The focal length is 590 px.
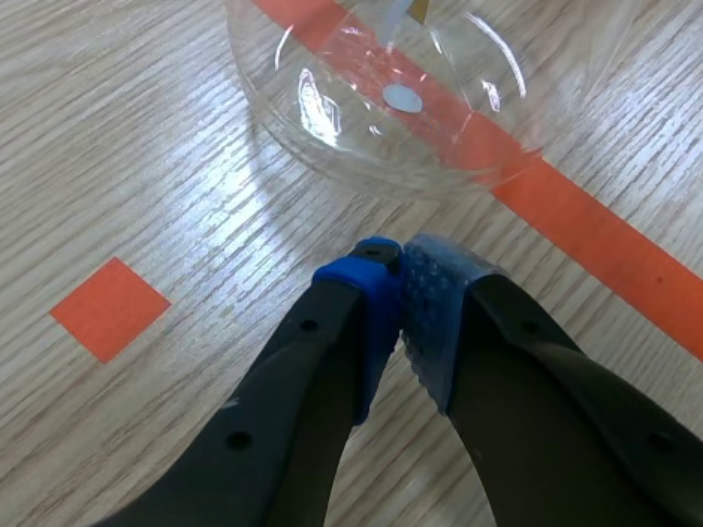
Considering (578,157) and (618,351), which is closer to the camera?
(618,351)

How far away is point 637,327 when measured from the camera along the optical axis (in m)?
0.145

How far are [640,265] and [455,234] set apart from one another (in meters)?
0.049

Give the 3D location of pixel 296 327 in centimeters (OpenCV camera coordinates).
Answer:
(-0.8, 1.0, 9.0)

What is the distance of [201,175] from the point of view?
0.156 m

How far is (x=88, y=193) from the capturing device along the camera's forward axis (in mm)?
152

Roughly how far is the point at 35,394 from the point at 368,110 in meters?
0.111

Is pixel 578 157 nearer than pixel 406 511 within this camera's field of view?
No

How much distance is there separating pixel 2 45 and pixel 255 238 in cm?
10.0

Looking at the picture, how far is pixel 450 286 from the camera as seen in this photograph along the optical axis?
100 millimetres

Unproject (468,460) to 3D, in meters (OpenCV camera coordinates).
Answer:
(0.026, 0.043, 0.130)

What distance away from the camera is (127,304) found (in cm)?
14.0

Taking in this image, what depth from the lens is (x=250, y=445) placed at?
0.066 m

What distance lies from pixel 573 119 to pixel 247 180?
0.097m

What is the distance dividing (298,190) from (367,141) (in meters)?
0.025

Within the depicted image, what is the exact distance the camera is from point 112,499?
0.404 feet

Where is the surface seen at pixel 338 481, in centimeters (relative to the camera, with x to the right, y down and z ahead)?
(-0.3, 4.6, 12.7)

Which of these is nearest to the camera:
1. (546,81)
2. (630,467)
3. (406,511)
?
(630,467)

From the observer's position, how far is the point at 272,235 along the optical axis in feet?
0.492

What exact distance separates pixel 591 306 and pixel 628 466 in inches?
3.56

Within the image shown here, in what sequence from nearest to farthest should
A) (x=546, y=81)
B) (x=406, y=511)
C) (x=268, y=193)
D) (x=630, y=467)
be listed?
1. (x=630, y=467)
2. (x=406, y=511)
3. (x=268, y=193)
4. (x=546, y=81)

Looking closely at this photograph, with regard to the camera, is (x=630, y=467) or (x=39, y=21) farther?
(x=39, y=21)

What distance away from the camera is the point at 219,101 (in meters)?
0.166
